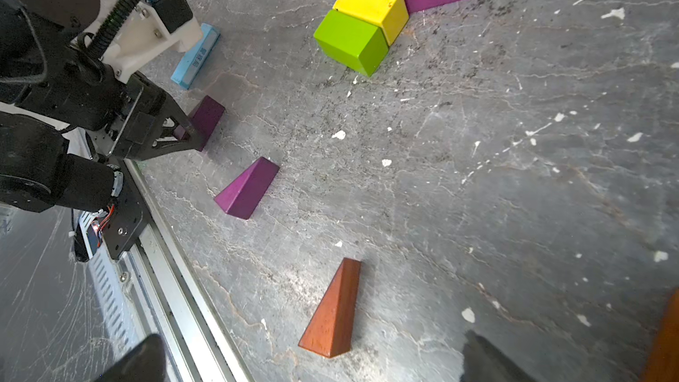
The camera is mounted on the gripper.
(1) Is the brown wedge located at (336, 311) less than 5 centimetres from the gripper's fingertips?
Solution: no
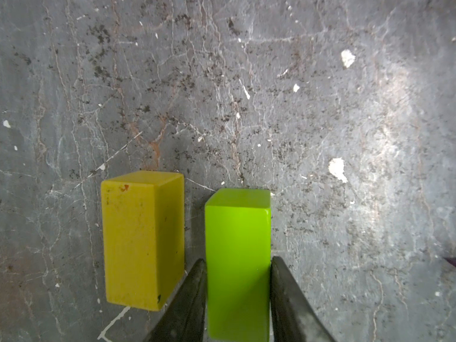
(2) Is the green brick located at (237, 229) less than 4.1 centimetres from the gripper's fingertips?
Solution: yes
